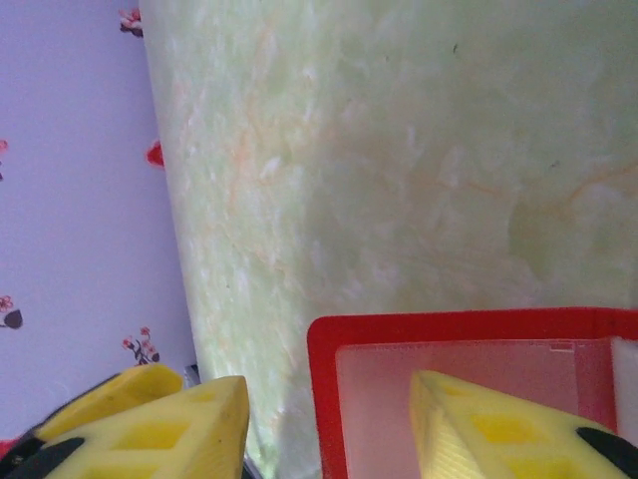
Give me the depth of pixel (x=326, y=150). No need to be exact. 17 cm.
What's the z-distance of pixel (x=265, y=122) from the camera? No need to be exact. 22 cm.
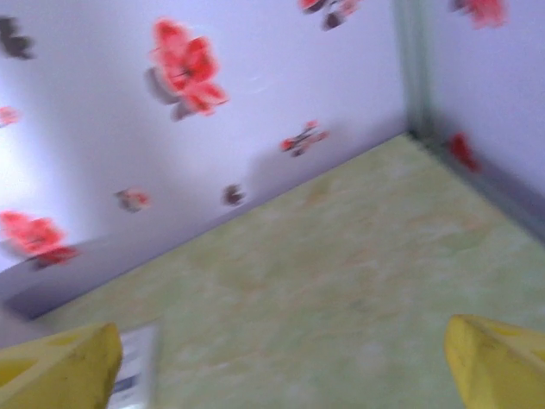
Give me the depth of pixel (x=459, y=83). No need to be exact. 42 cm.
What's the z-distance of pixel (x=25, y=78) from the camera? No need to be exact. 37 cm.
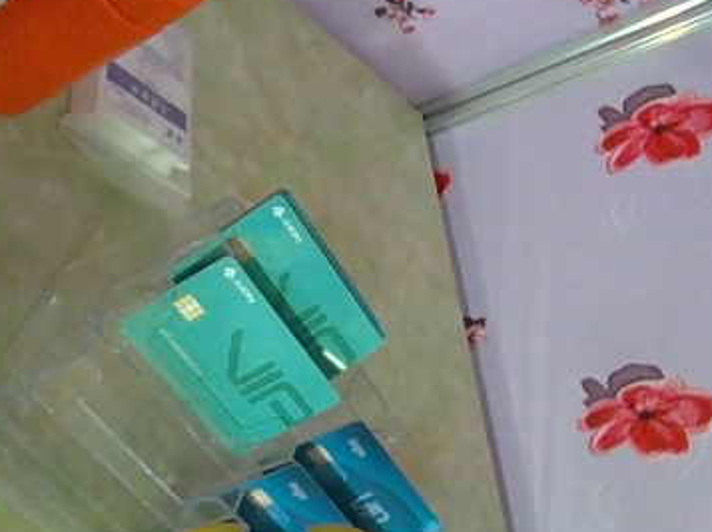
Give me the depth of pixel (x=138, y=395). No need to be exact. 31 cm.
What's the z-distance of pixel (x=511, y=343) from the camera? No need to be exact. 82 cm.
